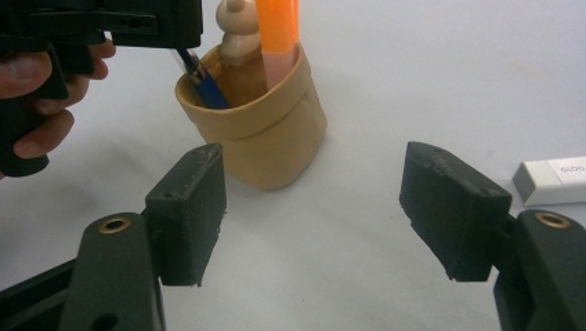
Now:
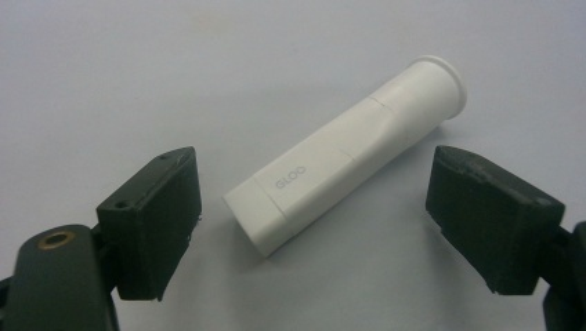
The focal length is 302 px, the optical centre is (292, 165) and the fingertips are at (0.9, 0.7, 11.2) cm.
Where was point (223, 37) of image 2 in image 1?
[528, 79]
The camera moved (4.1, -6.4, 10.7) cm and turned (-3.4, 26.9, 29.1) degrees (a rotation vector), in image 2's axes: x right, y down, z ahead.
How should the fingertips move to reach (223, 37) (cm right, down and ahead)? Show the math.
In image 1: (528, 79)
Lens distortion: small
Corrected for the turn = (528, 79) rotated by (3.4, -26.9, -29.1) degrees = (299, 19)
Shift in x = 299 - 223 = 76 px
Pixels from centre = 299 - 292 = 7 px
Depth = (focal length * move right - pixels from centre * move ahead) / shift = (302 * 4.1 - 7 * 10.7) / 76 = (1238.2 - 74.9) / 76 = 1163.3 / 76 = 15.3 cm
Right of the camera = (x - centre x) * depth / focal length = (223 - 292) * 15.3 / 302 = -3.5 cm
Down from the camera = (y - centre y) * depth / focal length = (37 - 165) * 15.3 / 302 = -6.5 cm
From the fingertips = (right, down, depth) - fingertips = (-3.5, -6.5, 15.3) - (0.9, 0.7, 11.2) = (-4.4, -7.2, 4.1) cm
Is that point where the fingertips would close? no
